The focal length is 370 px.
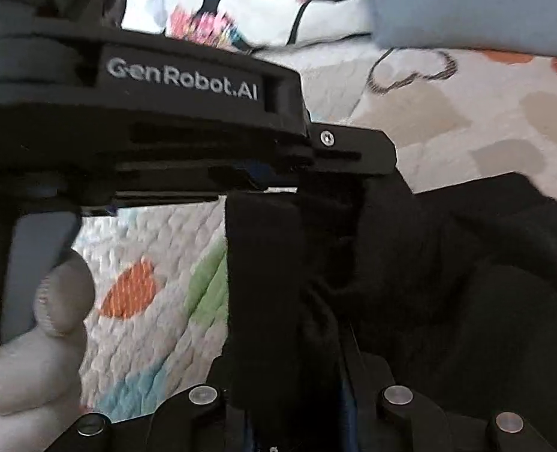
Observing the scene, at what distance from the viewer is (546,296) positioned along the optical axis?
0.135 meters

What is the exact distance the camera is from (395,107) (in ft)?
1.059

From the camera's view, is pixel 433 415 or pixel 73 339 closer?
pixel 433 415

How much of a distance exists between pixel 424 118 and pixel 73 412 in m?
0.320

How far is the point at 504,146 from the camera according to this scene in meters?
0.243

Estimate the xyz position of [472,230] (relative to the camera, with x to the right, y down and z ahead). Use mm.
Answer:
(99, 2, 169)

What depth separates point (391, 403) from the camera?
0.071 metres

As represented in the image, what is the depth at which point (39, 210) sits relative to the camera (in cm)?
8.6

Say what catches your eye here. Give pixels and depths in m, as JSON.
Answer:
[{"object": "black pants", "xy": [508, 294], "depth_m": 0.141}]

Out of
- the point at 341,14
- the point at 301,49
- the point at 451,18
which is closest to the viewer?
the point at 451,18

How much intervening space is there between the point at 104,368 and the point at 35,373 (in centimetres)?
17.7

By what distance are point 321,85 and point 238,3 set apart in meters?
0.192

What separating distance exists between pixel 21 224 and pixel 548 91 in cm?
39.8

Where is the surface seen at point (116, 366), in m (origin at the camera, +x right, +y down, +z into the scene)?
(-0.116, 0.098, 0.229)

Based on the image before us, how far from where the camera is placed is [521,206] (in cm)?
17.8

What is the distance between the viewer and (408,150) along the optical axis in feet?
0.905

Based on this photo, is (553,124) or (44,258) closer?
(44,258)

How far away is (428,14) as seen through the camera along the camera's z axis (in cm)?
36.0
